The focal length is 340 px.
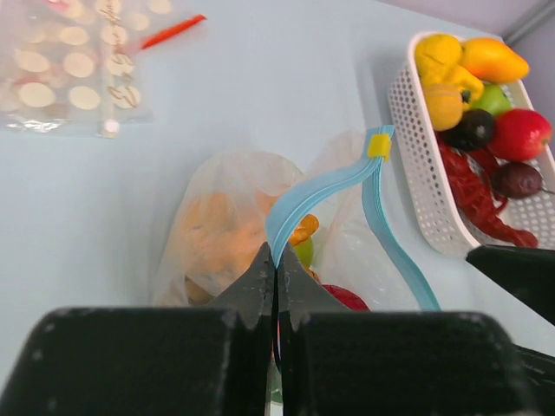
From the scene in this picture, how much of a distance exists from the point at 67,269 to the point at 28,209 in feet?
0.224

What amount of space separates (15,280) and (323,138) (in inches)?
14.89

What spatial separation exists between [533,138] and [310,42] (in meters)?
0.354

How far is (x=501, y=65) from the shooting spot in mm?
507

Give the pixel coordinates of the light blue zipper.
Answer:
[330,182]

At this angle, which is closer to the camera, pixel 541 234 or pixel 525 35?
pixel 541 234

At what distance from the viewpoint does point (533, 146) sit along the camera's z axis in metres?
0.479

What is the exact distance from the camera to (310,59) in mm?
512

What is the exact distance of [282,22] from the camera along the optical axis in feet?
1.694

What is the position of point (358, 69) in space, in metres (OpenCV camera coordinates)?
(0.126, -0.227, 0.543)

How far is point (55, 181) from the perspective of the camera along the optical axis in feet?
1.088

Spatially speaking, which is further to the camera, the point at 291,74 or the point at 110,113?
the point at 291,74

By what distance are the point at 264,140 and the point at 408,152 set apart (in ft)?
0.683

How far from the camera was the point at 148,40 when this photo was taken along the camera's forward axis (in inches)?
16.36

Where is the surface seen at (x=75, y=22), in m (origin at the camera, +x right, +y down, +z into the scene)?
(-0.234, -0.216, 0.383)

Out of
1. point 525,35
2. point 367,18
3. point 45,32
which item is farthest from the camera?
point 525,35

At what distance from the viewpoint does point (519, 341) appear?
18.89 inches

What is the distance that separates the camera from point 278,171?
418mm
